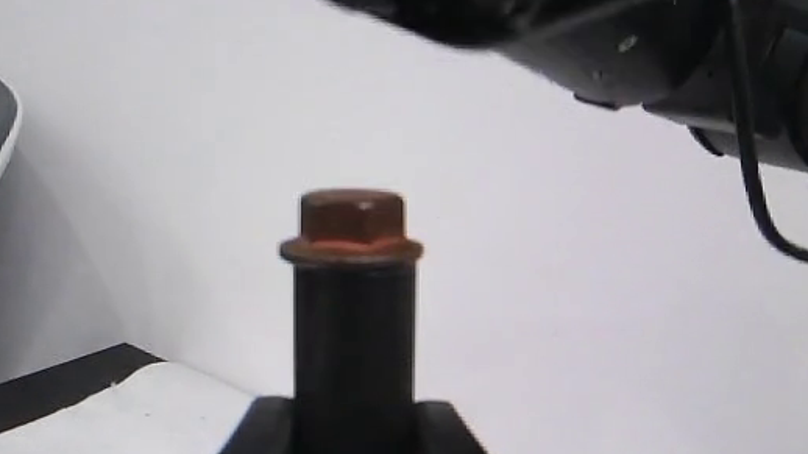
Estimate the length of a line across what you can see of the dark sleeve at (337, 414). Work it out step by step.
Real span ≈ 1.7 cm
Edges: (294, 414), (414, 414)
Apparent span = 414 − 294 = 120 px
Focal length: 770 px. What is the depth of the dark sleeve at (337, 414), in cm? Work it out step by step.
Distance = focal length × real span ÷ apparent span = 770 × 1.7 ÷ 120 = 10.9 cm
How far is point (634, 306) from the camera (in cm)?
62.7
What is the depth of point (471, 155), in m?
0.654
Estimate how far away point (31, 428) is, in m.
0.633
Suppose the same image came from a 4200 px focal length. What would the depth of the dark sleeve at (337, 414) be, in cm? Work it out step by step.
Distance = focal length × real span ÷ apparent span = 4200 × 1.7 ÷ 120 = 59.5 cm
